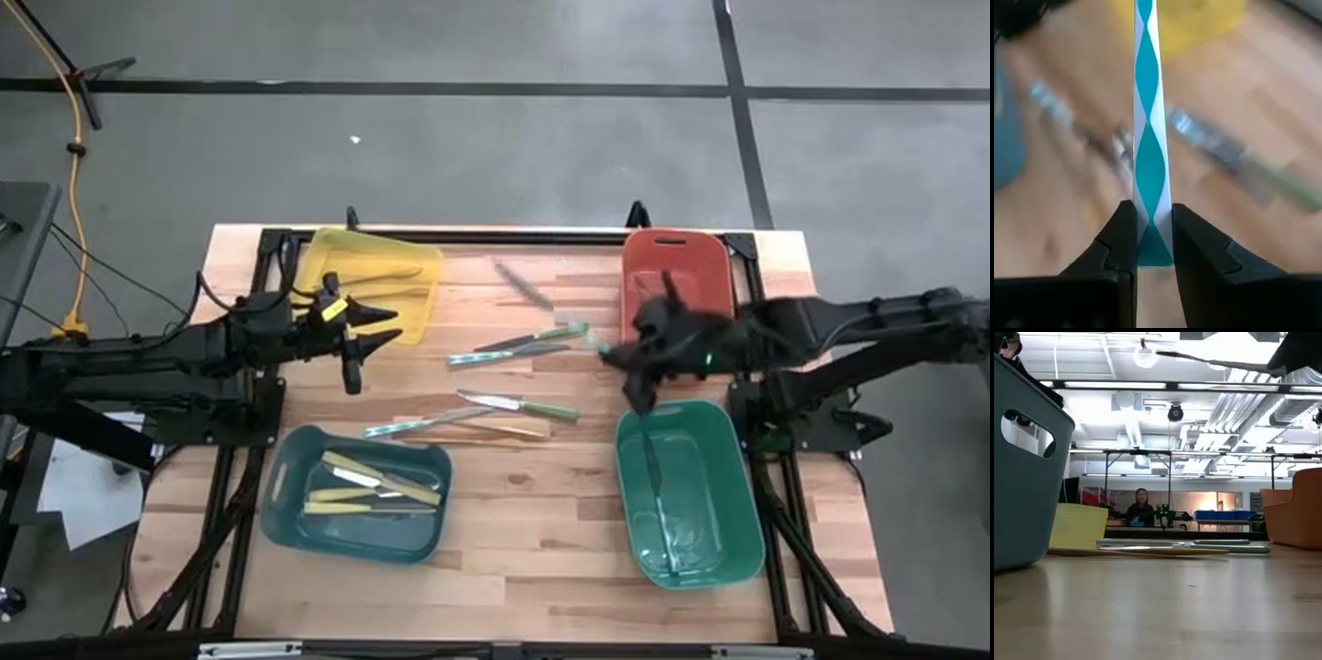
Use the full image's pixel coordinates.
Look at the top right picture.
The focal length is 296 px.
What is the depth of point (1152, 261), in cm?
9.3
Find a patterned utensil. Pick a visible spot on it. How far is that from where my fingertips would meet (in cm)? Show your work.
Where the fingertips would meet: pixel (1161, 214), depth ≈ 10.9 cm
Patterned utensil: pixel (1145, 238), depth ≈ 9.6 cm
Forward = object depth − fingertip depth = 9.6 − 10.9 = -1.3 cm
Right of the fingertips ≈ -0.6 cm
Down from the fingertips ≈ 0.6 cm
Total distance = √(forward² + right² + down²) = √((-1.3)² + (-0.6)² + 0.6²) = 1.6 cm
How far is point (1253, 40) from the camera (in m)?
0.449
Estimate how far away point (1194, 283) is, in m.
0.077
